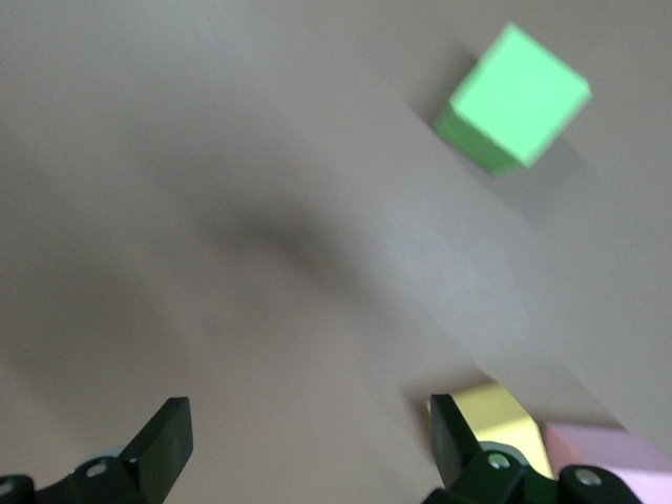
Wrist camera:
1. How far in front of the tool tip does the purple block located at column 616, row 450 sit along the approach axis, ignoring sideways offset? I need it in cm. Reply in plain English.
9.5cm forward.
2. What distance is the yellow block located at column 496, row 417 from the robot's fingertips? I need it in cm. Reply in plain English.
Close to 16.7cm.
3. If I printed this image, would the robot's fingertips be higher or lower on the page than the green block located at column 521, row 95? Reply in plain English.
In the image, the robot's fingertips appear lower than the green block located at column 521, row 95.
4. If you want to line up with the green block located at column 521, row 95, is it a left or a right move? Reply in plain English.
Right, judging by the image.
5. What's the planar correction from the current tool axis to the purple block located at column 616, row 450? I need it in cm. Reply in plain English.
It's 19.8cm right and 8.4cm down in the gripper's frame.
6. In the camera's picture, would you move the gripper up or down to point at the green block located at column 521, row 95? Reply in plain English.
It's up.
